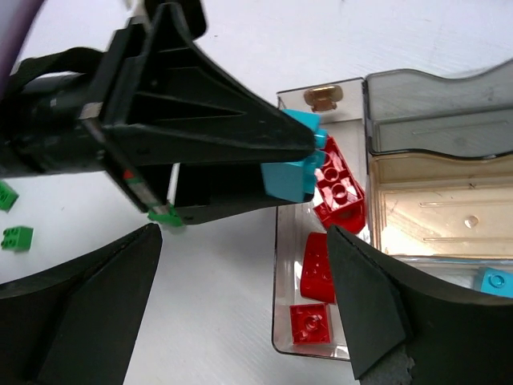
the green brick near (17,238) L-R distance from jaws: 33.4 centimetres to the left
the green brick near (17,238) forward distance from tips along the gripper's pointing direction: 14.8 centimetres
